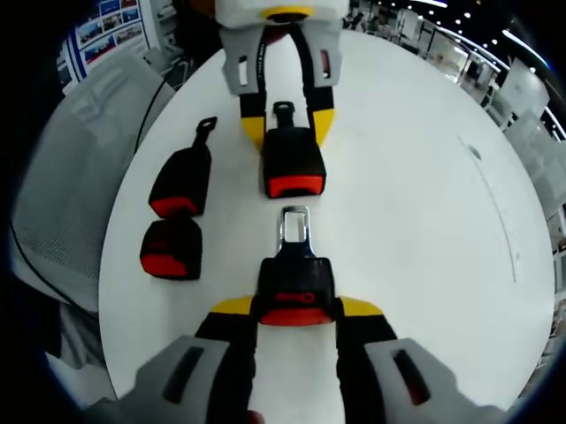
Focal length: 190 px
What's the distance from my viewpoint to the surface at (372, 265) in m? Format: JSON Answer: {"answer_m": 0.14}
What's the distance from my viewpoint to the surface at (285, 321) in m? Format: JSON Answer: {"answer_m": 0.10}
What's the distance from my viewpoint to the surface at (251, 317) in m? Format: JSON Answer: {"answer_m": 0.08}
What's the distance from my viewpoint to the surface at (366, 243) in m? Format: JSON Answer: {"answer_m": 0.14}
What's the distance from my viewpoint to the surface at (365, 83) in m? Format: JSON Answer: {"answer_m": 0.28}
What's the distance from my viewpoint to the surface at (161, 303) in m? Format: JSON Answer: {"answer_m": 0.12}
